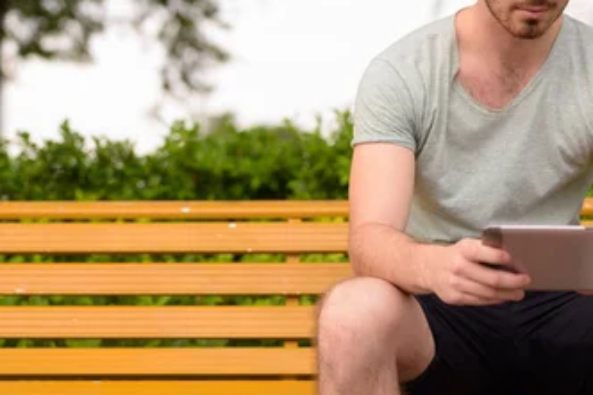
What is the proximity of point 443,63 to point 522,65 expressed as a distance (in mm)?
215

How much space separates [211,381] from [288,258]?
1.67 ft

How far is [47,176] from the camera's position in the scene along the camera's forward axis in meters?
4.87

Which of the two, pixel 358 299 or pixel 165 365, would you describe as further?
pixel 165 365

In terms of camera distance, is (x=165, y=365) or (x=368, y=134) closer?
(x=368, y=134)

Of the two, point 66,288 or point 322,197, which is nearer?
point 66,288

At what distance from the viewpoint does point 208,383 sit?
3.51 m

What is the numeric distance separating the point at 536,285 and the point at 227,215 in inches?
62.7

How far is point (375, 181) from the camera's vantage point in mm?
2912

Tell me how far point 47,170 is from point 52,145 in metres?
0.12

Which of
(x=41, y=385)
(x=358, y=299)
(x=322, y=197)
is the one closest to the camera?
(x=358, y=299)

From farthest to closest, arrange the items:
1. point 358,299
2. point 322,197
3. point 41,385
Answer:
1. point 322,197
2. point 41,385
3. point 358,299

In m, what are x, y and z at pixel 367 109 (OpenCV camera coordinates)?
(0.18, -0.23, 2.99)

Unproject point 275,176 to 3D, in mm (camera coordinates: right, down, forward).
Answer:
(-84, -88, 4765)

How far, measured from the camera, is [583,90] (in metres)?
3.04

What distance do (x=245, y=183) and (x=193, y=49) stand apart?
10.5 meters

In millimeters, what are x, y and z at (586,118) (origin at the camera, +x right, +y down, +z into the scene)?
(754, -204, 3014)

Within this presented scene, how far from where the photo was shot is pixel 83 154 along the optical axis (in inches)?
190

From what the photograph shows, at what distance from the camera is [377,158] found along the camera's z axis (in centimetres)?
293

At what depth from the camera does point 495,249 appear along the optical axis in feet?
7.86

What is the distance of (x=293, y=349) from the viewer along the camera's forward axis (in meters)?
3.61

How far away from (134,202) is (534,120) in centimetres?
146

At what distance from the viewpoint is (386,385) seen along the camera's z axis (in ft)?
8.74
